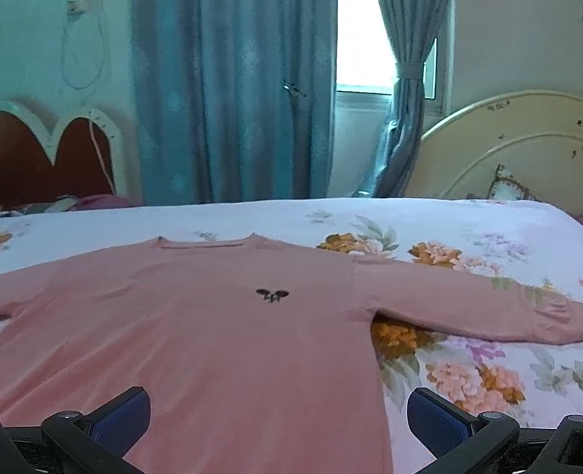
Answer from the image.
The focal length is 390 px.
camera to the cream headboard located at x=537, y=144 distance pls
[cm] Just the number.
155.4
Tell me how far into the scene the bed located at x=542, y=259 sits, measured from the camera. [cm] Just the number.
65.1
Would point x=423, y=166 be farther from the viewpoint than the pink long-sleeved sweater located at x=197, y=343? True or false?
True.
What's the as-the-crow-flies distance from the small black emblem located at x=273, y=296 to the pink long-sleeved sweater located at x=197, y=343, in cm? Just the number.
14.0
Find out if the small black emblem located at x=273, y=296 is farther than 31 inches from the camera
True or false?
False.
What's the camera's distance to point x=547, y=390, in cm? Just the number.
34.4
